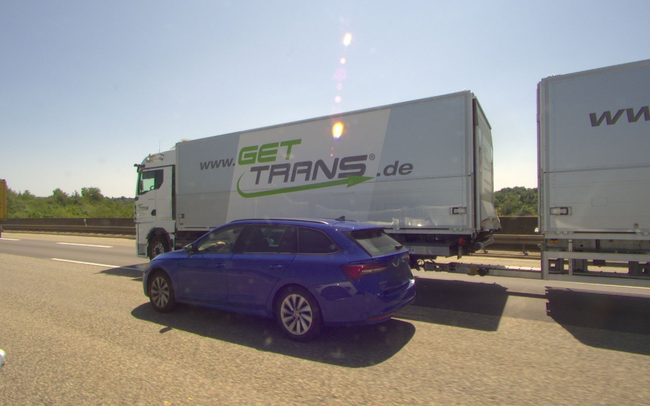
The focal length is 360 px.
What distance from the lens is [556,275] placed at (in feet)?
21.6

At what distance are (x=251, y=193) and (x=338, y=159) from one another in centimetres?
254

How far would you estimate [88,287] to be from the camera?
7.68 m

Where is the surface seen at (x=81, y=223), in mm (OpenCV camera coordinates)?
(-22257, 1829, 32249)

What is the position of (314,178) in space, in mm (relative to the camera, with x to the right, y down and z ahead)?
(-239, -516, 8006)

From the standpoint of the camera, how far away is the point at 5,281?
8.45 m

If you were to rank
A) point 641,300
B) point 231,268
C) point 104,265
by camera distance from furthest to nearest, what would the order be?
point 104,265
point 641,300
point 231,268

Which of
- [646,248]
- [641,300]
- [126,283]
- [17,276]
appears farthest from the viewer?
[17,276]

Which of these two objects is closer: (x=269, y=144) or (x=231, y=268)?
(x=231, y=268)

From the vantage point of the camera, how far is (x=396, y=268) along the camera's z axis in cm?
425

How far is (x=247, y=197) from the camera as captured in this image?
9.10 m

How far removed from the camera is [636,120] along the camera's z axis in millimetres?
5233

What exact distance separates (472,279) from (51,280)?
10140 mm

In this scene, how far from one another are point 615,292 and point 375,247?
6.12 metres

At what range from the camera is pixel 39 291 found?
7267 millimetres

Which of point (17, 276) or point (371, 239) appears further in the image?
point (17, 276)

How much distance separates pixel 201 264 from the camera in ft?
16.8

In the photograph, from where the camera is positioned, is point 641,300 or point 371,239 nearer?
point 371,239

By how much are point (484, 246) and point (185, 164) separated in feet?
26.6

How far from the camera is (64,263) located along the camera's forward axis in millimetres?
11786

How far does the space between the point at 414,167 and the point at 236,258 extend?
12.7 ft

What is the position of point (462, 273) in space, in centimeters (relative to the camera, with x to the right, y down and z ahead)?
(282, 139, 730)

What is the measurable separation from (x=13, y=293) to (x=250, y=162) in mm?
5489
